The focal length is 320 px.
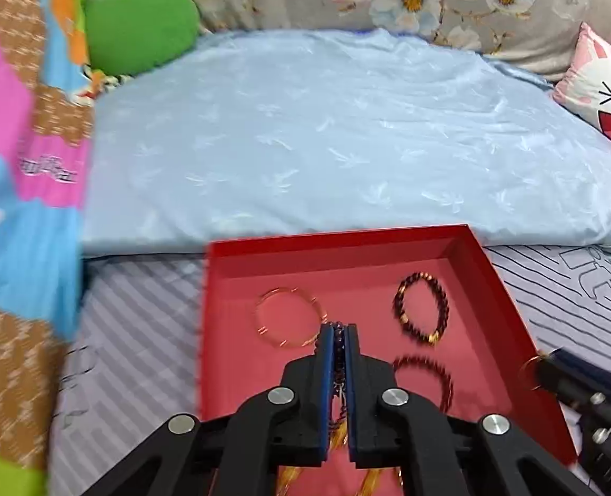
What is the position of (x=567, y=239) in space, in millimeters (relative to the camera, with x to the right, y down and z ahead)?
(335, -12, 317)

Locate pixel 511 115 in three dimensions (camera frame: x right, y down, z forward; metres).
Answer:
(0.431, -0.285, 0.544)

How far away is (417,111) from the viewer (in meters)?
0.48

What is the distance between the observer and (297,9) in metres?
0.76

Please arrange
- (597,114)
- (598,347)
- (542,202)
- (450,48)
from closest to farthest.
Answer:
(598,347)
(542,202)
(597,114)
(450,48)

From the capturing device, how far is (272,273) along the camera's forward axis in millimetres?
299

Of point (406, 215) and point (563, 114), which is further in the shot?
point (563, 114)

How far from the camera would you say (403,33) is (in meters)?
0.81

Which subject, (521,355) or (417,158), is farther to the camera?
(417,158)

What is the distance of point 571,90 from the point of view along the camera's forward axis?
0.65 m

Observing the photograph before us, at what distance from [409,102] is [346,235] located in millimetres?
366

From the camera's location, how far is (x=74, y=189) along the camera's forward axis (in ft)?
1.02

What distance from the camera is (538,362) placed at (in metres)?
0.14

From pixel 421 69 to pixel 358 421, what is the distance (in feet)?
2.69

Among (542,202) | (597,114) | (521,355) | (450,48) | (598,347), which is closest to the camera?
(521,355)

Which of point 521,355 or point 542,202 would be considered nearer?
point 521,355

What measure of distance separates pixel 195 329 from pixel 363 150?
28.4cm

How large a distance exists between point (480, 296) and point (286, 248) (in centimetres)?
18.4

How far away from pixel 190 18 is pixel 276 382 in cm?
91.6

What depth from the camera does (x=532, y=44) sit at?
2.368 feet

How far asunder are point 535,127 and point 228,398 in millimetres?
720

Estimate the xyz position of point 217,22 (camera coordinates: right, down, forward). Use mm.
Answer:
(-279, -663, 767)

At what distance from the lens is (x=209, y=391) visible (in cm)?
19.9
